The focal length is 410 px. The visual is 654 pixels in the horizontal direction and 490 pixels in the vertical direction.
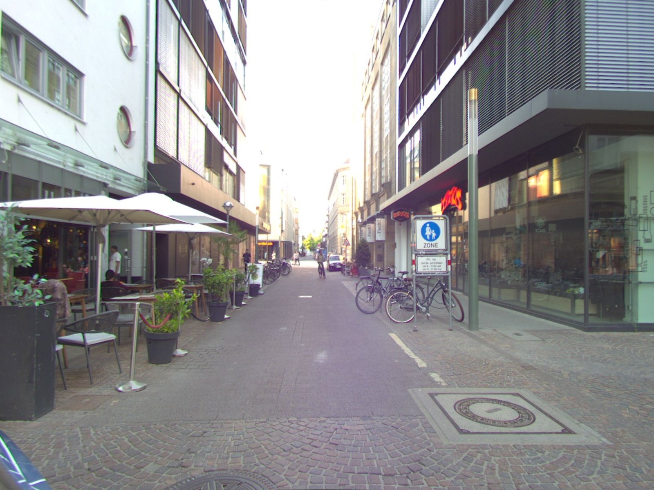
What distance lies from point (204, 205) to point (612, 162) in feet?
49.9

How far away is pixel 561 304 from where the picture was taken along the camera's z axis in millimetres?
8925

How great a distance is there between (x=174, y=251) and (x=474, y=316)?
43.6 ft

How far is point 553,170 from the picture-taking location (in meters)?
11.0

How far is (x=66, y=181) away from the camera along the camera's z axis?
10.1 m

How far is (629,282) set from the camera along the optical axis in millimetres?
8260

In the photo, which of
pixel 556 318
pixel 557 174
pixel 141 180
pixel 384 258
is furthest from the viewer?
pixel 384 258

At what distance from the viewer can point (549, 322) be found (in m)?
8.41

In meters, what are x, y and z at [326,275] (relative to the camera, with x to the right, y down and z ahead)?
(-0.03, 2.22, 30.22)

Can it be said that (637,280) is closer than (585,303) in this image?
Yes

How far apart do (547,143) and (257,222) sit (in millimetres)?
20163

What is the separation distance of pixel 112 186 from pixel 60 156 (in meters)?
2.61

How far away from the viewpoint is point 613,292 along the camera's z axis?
8108 millimetres

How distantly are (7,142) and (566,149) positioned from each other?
12104 mm

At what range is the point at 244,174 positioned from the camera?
3515 centimetres

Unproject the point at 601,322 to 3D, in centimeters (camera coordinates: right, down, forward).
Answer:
(511, 141, 758)

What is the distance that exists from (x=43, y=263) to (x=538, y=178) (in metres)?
16.1

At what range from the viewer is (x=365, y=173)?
40862 mm

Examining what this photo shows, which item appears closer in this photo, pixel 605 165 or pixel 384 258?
pixel 605 165

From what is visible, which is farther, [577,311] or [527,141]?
[527,141]

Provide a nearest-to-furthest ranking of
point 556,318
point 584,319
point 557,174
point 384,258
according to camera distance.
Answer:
point 584,319
point 556,318
point 557,174
point 384,258

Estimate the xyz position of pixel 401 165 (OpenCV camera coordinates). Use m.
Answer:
(4.23, -4.40, 23.27)

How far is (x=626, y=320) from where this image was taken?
328 inches
